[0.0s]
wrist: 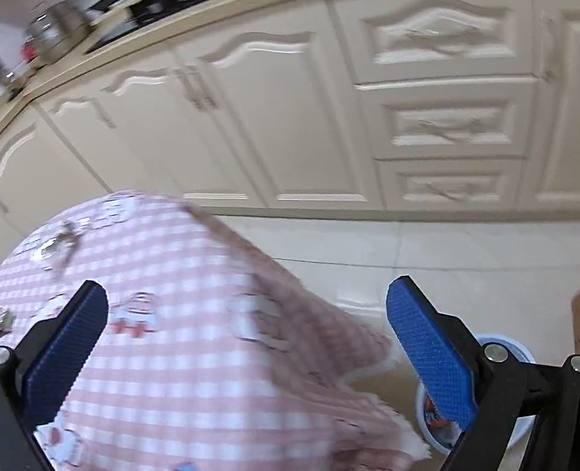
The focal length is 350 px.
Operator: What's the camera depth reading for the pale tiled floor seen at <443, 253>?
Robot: roughly 0.987 meters
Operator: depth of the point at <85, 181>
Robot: roughly 1.342 meters
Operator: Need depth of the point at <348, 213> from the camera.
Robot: roughly 1.125 meters
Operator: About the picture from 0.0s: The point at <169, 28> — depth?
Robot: roughly 0.663 meters
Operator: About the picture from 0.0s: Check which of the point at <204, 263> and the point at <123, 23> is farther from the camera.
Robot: the point at <123, 23>
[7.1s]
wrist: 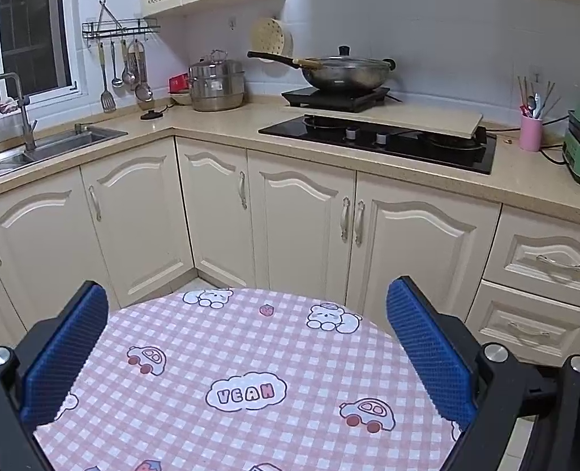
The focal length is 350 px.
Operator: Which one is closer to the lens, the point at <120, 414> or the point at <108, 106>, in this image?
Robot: the point at <120, 414>
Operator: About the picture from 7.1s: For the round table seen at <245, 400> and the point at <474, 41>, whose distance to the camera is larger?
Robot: the point at <474, 41>
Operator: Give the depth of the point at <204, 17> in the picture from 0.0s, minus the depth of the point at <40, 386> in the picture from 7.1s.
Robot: 0.560 meters
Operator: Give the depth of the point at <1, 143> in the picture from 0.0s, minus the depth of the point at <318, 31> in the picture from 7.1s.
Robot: -0.396 meters
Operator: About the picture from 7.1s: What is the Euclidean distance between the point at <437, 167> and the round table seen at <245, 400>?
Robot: roughly 0.714 meters
